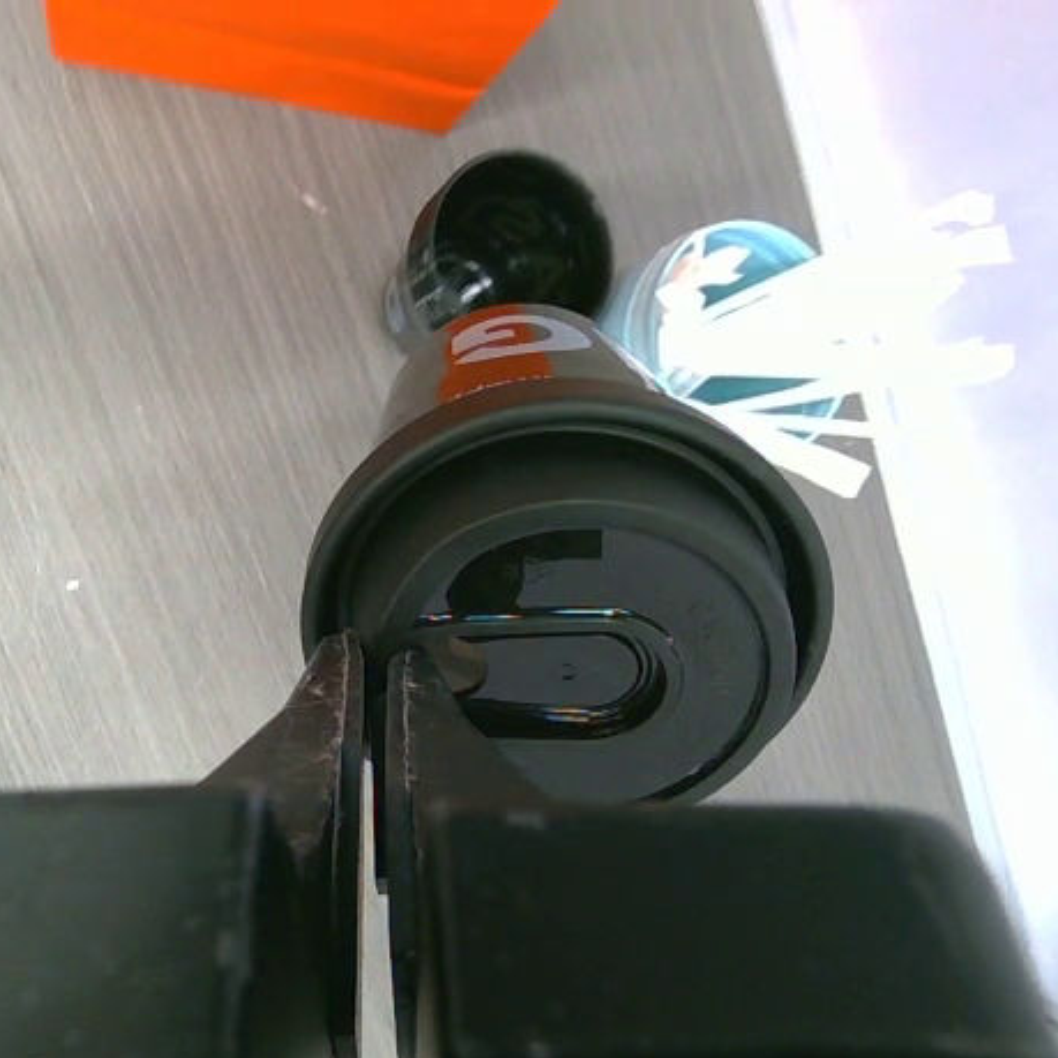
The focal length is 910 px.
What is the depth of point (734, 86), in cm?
56.7
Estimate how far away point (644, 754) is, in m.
0.15
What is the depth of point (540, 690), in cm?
14.3
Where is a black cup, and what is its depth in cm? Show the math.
Pixel: (512, 231)
Opposite edges: (402, 262), (604, 222)
Size in the image = √((604 − 402)² + (262 − 222)²) = 206 px
Physical size ≈ 9.2 cm
Depth = focal length × physical size ÷ size in the image = 910 × 9.2 ÷ 206 = 40.6 cm
